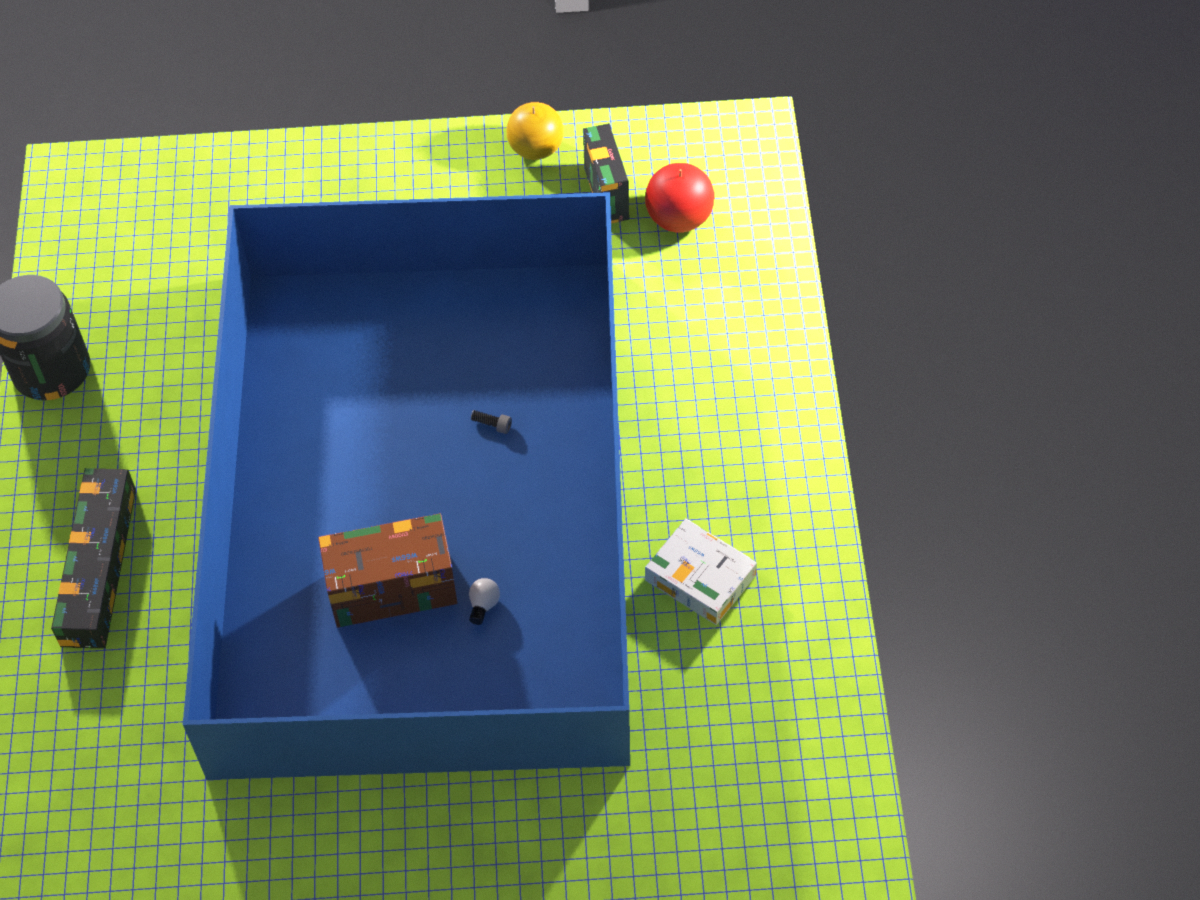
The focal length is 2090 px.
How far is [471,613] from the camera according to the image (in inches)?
80.21

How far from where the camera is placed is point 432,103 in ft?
11.98

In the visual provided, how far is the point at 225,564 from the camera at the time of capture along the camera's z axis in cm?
207.9

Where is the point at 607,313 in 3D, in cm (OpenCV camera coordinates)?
(0.8, -14.7, 225.3)

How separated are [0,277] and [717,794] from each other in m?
1.97

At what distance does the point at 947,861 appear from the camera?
2.87 m

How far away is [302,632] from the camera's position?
80.66 inches

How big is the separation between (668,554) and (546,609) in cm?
13.2

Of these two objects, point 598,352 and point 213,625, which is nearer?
point 213,625

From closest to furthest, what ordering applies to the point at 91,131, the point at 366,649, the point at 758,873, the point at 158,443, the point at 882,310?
the point at 758,873 → the point at 366,649 → the point at 158,443 → the point at 882,310 → the point at 91,131

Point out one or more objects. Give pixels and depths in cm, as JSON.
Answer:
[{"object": "box", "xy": [94, 559], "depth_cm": 205.5}]

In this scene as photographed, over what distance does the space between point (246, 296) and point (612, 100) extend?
151.5 centimetres

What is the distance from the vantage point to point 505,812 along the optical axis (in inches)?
76.57

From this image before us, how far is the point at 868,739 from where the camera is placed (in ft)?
6.49

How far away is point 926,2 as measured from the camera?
376.0 cm

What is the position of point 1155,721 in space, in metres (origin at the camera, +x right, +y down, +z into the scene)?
(0.793, 0.388, 2.981)

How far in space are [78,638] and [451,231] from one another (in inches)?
22.84

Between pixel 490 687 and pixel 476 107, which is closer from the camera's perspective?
pixel 490 687
